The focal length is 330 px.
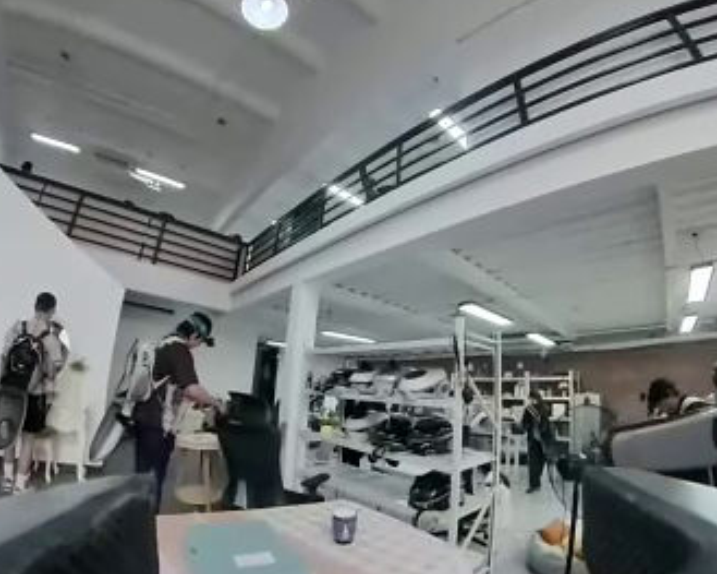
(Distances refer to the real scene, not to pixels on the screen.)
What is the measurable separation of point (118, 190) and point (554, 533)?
10.235 m

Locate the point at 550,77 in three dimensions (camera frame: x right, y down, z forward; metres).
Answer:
(1.478, -1.701, 2.140)

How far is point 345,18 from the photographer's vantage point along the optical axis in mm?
4220

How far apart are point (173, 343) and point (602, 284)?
183.00 inches

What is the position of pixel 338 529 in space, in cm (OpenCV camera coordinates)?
(-6.9, 71.1, 82.2)

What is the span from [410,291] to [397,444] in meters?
2.677

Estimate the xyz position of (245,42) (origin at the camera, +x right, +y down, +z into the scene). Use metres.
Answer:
(-1.864, -3.951, 4.597)

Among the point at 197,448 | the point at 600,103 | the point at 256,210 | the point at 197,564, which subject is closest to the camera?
the point at 197,564

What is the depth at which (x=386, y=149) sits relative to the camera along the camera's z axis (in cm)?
340.2

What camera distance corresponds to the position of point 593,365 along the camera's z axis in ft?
18.512

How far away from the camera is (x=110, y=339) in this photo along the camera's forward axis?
119.32 inches

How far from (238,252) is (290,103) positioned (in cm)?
298.1

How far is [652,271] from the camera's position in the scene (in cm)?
297.0

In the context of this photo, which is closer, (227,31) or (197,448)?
(197,448)

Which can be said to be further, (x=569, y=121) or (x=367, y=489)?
(x=367, y=489)

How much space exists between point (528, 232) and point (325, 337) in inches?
187.79

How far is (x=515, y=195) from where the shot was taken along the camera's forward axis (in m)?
1.904

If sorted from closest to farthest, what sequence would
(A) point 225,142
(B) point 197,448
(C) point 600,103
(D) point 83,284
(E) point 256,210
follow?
1. (C) point 600,103
2. (B) point 197,448
3. (D) point 83,284
4. (A) point 225,142
5. (E) point 256,210

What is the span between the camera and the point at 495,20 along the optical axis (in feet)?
9.944

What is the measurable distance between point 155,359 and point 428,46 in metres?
4.447

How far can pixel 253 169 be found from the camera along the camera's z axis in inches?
264.22

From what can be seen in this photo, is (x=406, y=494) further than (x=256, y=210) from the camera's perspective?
No

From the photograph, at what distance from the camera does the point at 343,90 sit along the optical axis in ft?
15.744
